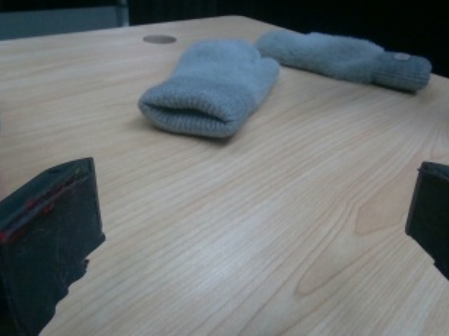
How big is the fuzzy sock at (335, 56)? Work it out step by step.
Real span ≈ 21.2 cm
Edge pixels: (256, 42), (429, 73)
Span in pixels = sqrt((429 - 256)^2 + (73 - 42)^2) = 176 px
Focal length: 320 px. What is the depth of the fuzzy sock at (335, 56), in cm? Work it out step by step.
Depth = focal length * real span / span in pixels = 320 * 21.2 / 176 = 38.5 cm
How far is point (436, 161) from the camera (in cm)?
25.5
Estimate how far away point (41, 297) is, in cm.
6.4
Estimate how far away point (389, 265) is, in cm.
16.7
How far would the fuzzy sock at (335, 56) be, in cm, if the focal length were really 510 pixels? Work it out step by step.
Depth = focal length * real span / span in pixels = 510 * 21.2 / 176 = 61.4 cm
